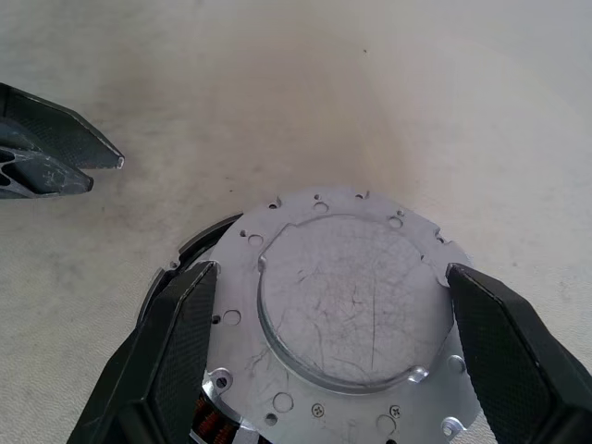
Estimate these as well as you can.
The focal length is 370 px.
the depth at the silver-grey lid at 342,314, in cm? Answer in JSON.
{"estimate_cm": 9.5}
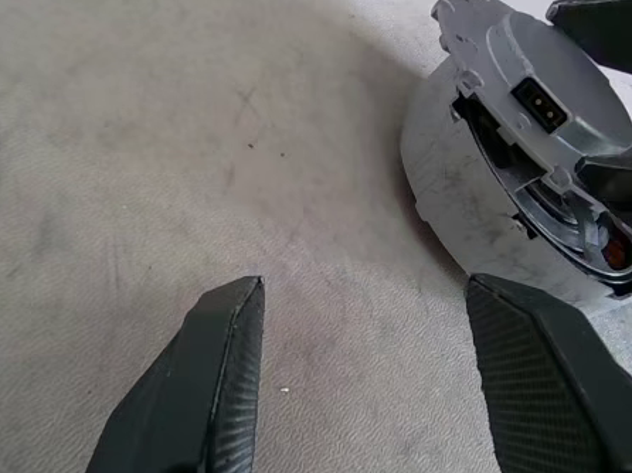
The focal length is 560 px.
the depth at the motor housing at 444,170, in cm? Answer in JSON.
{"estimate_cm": 14.8}
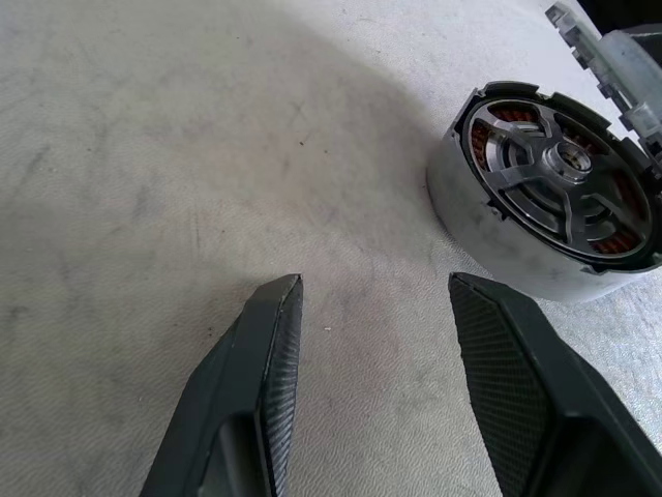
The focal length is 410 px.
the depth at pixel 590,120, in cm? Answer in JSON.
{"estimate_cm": 16.0}
